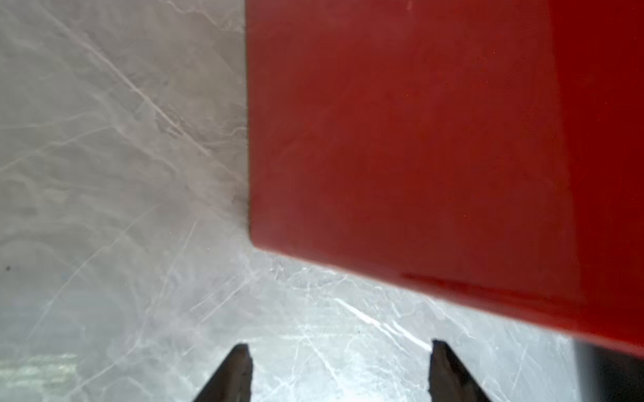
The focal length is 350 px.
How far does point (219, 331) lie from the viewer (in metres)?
0.17

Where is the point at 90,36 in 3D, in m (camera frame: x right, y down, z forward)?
(-0.101, -0.068, 0.154)

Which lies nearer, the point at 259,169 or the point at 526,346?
the point at 259,169

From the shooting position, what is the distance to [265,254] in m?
0.18

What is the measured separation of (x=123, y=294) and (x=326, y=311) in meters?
0.10

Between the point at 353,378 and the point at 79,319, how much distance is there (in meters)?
0.13

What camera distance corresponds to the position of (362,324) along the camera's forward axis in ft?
0.67

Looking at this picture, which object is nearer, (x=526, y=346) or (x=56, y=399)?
(x=56, y=399)

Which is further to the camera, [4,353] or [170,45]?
[170,45]

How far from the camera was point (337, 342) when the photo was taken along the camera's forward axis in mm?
198

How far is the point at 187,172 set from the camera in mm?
169

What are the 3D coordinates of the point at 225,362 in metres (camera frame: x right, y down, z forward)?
(-0.023, 0.036, 0.090)

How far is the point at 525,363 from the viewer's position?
25.3cm

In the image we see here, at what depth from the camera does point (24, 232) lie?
146 mm

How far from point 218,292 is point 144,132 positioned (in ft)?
0.25

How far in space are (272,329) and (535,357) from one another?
0.20m

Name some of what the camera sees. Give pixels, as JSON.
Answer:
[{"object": "red side wall", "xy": [450, 71]}]

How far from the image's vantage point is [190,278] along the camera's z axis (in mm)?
169
